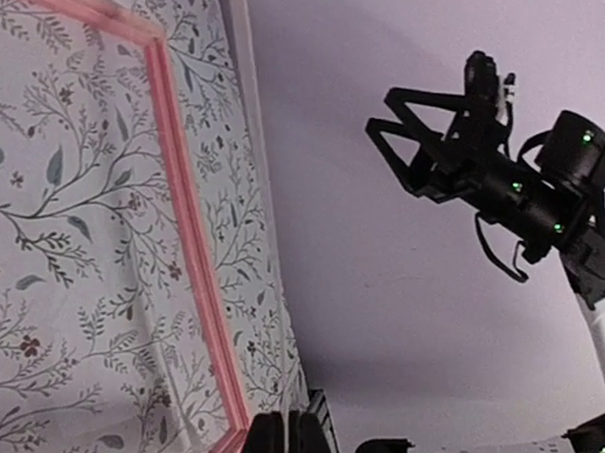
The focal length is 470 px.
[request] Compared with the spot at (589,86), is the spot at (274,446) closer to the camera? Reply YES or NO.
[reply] YES
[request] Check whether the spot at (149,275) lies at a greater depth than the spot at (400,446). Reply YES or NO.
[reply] NO
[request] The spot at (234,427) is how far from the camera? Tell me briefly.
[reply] 43.3 cm from the camera.
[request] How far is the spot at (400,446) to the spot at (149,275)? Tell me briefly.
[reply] My estimate is 35.0 cm.
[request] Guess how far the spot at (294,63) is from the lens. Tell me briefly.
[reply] Depth: 69.0 cm.
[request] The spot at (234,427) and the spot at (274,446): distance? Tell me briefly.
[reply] ~38.9 cm
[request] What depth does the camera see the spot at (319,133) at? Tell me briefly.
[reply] 69.0 cm or so.
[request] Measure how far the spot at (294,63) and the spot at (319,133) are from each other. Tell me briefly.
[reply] Just about 11.8 cm.
